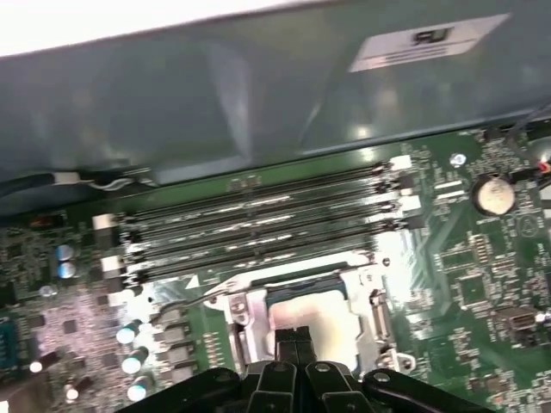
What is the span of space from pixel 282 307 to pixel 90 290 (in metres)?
0.100

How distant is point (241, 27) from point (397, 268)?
15.8cm

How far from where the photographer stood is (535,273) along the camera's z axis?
0.189 meters

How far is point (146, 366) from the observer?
175 mm

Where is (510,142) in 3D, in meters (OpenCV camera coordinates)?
(0.133, -0.038, 0.191)

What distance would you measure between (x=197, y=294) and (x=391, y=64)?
14.2cm

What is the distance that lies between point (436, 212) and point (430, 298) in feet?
0.154

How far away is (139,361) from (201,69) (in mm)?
152

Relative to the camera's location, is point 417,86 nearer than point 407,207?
Yes

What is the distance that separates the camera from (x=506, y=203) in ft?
0.601

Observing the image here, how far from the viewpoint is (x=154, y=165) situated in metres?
0.150

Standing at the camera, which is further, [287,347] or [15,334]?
[15,334]

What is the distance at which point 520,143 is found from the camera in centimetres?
19.2

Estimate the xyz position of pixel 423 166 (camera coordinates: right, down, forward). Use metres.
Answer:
(0.082, -0.024, 0.188)

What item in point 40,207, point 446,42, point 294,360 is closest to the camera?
point 446,42

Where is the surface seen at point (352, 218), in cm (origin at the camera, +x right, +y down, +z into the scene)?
(4.2, 0.4, 18.2)

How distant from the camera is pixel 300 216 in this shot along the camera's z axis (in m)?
0.181

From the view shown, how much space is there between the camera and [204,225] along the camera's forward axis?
0.179 m

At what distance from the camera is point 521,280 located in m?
0.188

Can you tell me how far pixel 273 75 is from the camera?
79mm

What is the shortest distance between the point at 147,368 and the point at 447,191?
0.186 meters

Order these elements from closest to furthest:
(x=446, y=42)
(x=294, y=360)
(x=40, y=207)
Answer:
(x=446, y=42), (x=294, y=360), (x=40, y=207)

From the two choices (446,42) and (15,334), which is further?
(15,334)
